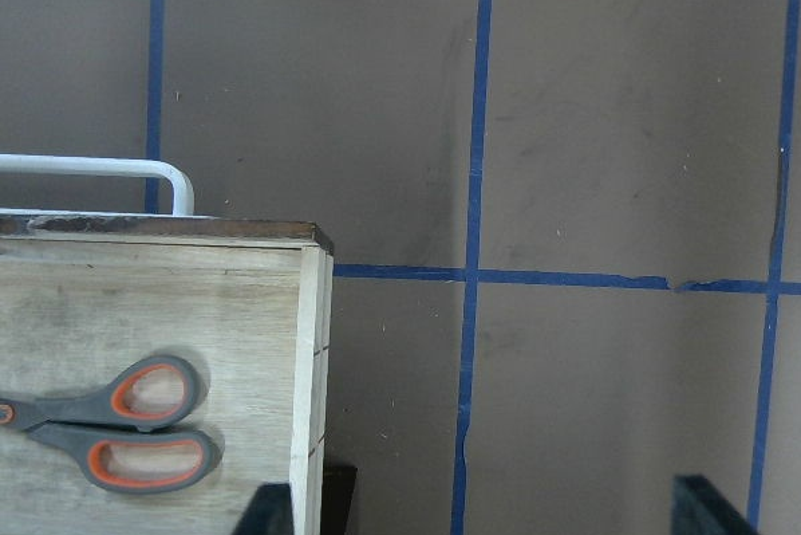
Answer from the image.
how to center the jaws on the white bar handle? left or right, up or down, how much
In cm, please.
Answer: left: 23.0; up: 9.4
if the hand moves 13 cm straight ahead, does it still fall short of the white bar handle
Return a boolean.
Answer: True
